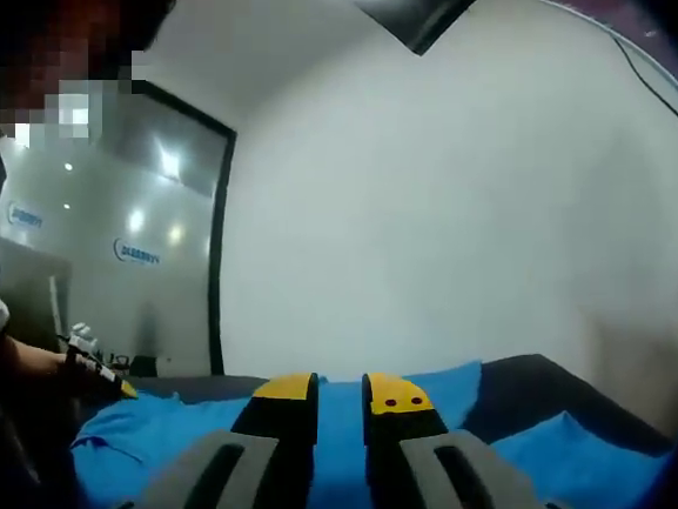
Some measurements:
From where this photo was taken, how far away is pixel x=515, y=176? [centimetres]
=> Its depth is about 54.5 centimetres.
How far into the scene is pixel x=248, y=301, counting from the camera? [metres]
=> Roughly 1.032 metres from the viewpoint.
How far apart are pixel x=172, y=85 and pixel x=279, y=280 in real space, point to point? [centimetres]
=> 145.3 centimetres or so.
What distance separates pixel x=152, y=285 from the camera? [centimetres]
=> Depth: 90.1 centimetres.
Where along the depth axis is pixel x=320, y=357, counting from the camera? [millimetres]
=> 774 millimetres, roughly.
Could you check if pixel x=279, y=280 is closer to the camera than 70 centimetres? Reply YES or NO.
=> NO
